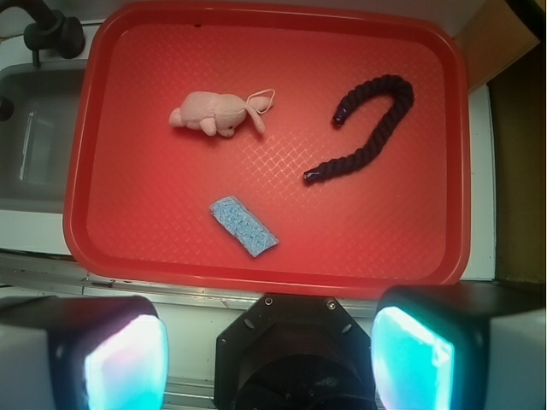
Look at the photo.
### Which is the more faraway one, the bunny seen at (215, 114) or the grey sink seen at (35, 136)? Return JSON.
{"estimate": "grey sink"}

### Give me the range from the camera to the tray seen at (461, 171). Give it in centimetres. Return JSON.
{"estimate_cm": 27.8}

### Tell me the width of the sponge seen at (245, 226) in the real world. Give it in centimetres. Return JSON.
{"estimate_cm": 2.8}

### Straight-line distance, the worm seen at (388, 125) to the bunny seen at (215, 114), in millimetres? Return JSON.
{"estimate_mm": 178}

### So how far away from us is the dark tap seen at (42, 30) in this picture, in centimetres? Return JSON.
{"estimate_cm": 29.3}

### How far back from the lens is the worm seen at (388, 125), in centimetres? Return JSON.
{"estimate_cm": 29.0}

